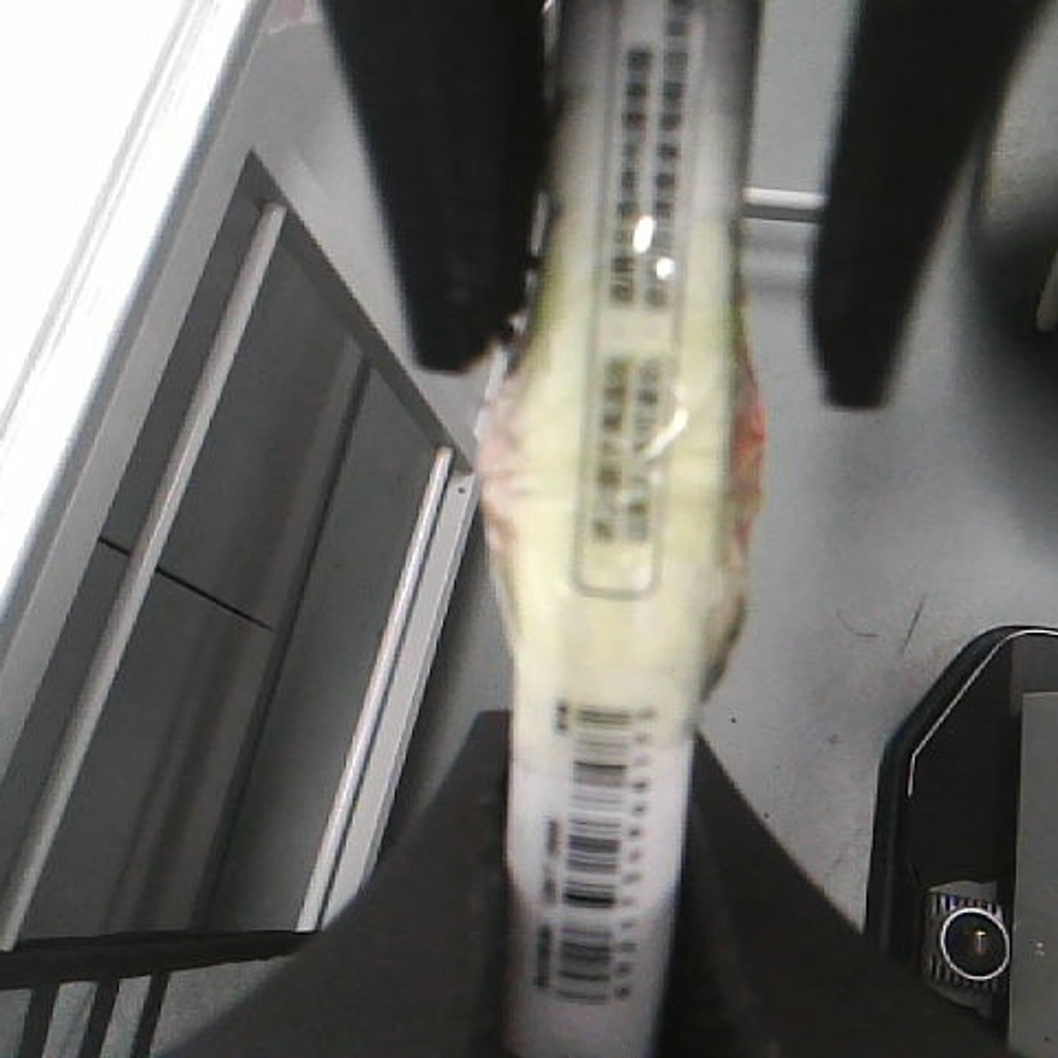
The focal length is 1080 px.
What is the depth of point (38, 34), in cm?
29.4
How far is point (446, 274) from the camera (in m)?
0.072
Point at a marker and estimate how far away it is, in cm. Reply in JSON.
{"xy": [618, 439], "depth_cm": 7.1}
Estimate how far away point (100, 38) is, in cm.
30.6
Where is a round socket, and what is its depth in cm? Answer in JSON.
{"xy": [975, 937], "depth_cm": 75.9}
